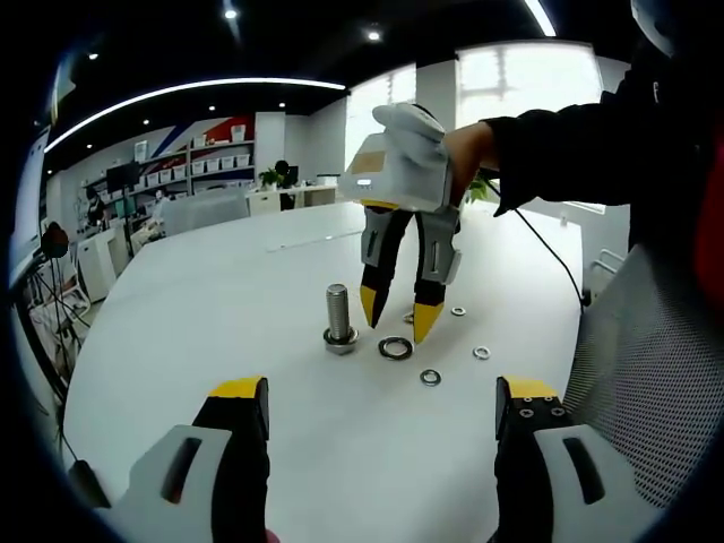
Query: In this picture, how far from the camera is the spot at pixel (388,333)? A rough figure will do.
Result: 10 in
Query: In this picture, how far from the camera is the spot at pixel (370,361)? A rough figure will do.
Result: 9 in
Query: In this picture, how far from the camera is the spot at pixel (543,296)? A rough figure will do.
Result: 13 in
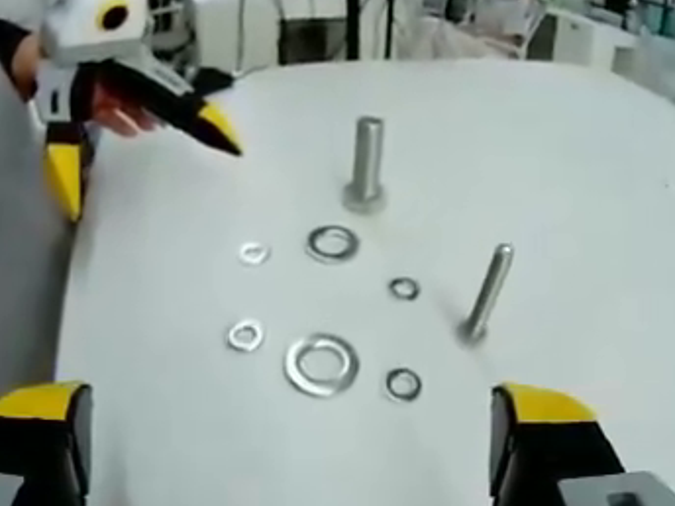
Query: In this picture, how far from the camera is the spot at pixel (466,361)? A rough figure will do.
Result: 8 in
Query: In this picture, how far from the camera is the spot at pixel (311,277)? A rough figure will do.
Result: 10 in
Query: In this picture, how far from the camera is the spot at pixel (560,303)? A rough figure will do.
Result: 9 in
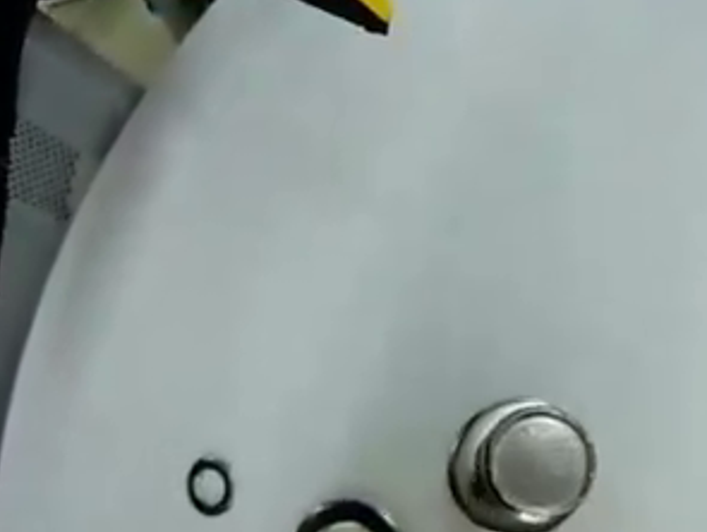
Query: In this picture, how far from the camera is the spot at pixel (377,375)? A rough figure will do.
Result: 6 in
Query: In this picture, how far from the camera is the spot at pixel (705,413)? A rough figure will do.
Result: 5 in
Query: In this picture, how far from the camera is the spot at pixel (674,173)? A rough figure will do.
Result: 6 in
